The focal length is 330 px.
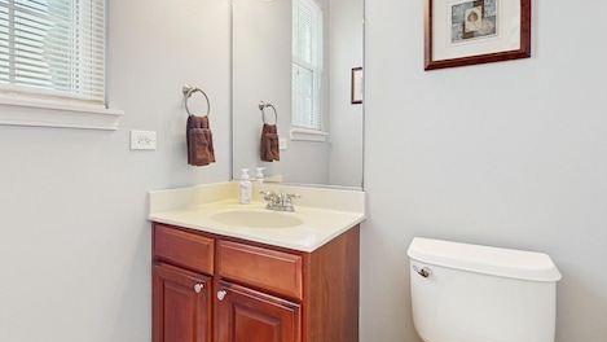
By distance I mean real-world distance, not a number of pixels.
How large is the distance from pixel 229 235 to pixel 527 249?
3.71 ft

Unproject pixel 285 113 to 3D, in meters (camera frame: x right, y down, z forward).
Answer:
(-0.11, -0.33, 1.86)

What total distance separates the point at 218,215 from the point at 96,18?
3.43 ft

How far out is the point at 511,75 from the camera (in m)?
1.34

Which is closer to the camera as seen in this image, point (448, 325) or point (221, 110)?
point (448, 325)

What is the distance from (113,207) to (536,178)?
1.71 metres

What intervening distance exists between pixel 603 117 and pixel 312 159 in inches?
44.6

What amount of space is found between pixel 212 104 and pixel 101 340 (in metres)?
1.25

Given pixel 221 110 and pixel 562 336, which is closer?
pixel 562 336

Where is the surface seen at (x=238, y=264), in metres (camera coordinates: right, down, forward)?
(-0.26, 0.36, 1.30)

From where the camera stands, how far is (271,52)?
187 cm

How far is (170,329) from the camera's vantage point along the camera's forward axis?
1525mm

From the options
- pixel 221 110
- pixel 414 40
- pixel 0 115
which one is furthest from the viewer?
pixel 221 110

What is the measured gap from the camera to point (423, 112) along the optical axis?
150cm

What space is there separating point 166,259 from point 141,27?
1099 millimetres

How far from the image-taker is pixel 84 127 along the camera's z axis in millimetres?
1247

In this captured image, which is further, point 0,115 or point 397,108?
point 397,108

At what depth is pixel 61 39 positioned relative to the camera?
3.94 feet

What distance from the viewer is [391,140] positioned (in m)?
1.57

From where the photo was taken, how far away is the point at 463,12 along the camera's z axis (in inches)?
54.7

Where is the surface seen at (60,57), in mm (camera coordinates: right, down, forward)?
(-978, -453, 1198)

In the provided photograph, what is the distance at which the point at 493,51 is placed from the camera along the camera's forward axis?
1.35 m

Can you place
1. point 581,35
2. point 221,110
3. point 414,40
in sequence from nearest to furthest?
1. point 581,35
2. point 414,40
3. point 221,110
